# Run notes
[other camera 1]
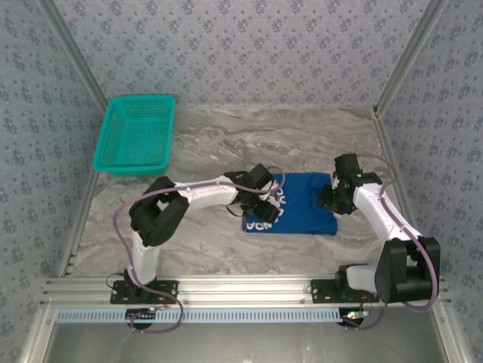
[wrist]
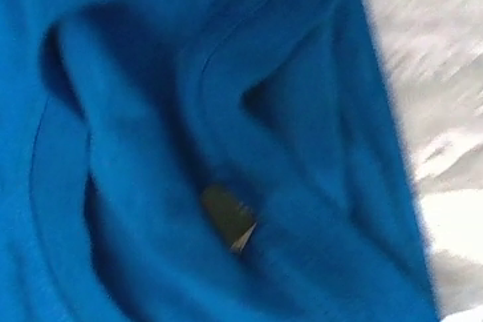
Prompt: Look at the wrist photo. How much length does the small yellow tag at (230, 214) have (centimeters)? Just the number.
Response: 2.0

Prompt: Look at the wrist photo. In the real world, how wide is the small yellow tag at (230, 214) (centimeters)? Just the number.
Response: 1.1

